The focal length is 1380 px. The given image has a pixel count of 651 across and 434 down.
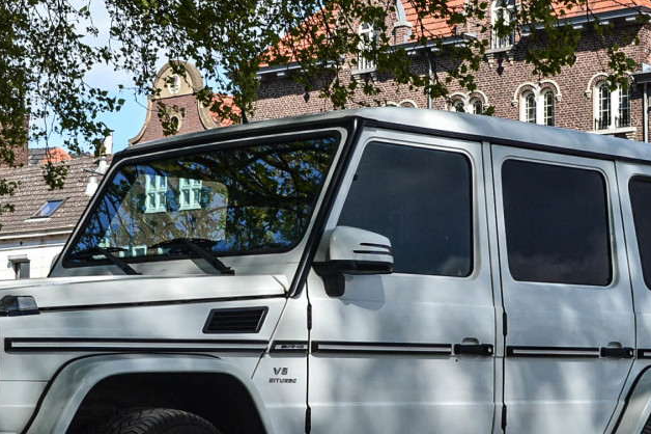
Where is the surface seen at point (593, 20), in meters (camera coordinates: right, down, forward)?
(2.20, -1.61, 11.44)

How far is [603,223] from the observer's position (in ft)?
22.5

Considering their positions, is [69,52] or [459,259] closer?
[459,259]

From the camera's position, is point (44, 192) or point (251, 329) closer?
point (251, 329)

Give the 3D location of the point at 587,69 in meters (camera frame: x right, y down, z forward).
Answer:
(8.98, -5.06, 47.77)

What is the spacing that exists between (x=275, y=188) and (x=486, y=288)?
1049mm

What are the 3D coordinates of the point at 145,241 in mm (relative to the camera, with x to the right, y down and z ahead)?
(-803, 109, 6145)

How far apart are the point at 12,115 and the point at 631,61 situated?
5.90m

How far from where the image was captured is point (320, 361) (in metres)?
5.42

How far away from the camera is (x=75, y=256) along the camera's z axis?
20.7ft

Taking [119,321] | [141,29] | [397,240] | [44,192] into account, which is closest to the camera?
[119,321]

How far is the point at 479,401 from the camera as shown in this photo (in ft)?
19.7

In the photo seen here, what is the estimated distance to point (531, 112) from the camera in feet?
162

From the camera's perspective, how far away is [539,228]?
649 cm

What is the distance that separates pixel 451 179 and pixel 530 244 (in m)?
0.56

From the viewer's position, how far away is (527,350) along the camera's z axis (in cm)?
623

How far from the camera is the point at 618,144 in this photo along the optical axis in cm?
703

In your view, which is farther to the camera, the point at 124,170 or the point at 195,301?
the point at 124,170

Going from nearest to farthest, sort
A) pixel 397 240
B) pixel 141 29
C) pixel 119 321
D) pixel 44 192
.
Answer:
pixel 119 321, pixel 397 240, pixel 141 29, pixel 44 192

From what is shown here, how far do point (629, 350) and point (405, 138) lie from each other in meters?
1.69

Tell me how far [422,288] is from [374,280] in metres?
0.28

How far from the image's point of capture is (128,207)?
21.0ft

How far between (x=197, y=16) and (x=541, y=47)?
3.10 meters
